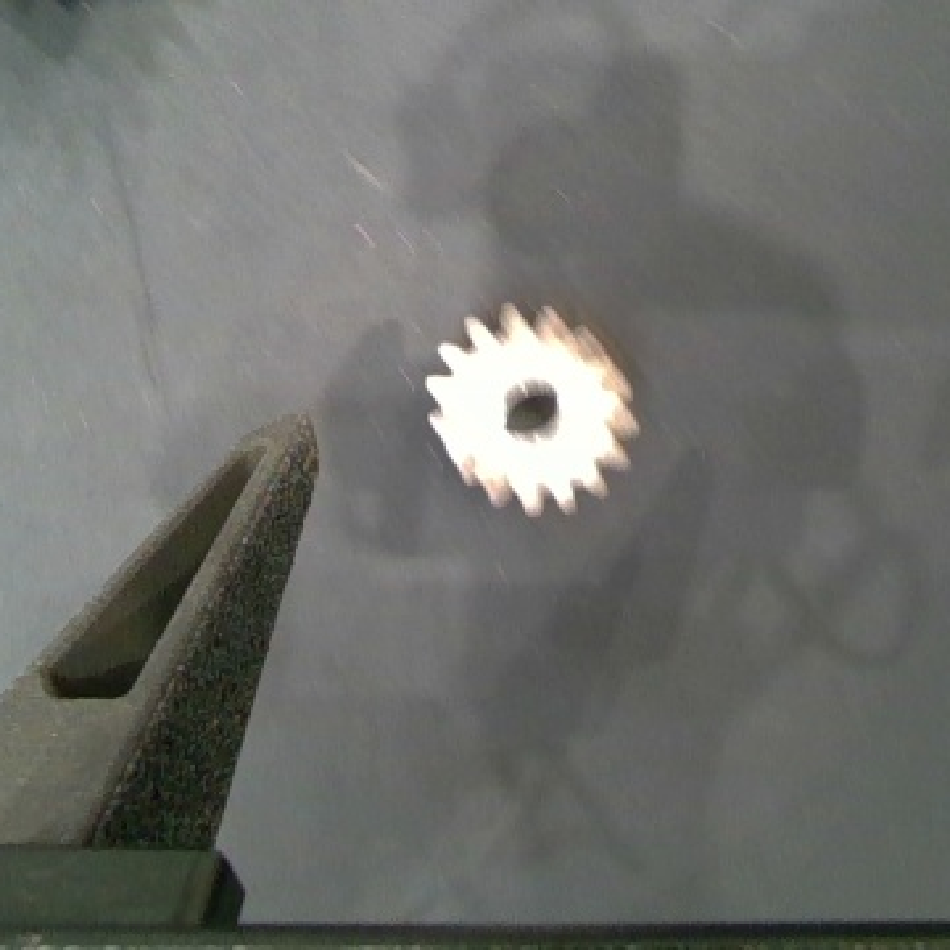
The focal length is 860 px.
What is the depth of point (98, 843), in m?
0.07
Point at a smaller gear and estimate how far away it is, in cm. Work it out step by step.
Location: (534, 420)
Edge pixels: (469, 316), (585, 490)
Apparent span = √((585 − 469)² + (490 − 316)²) = 209 px
Real span ≈ 4.7 cm
Depth = focal length × real span / apparent span = 860 × 4.7 / 209 = 19.3 cm
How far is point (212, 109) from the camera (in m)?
0.19
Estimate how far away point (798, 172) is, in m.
0.19
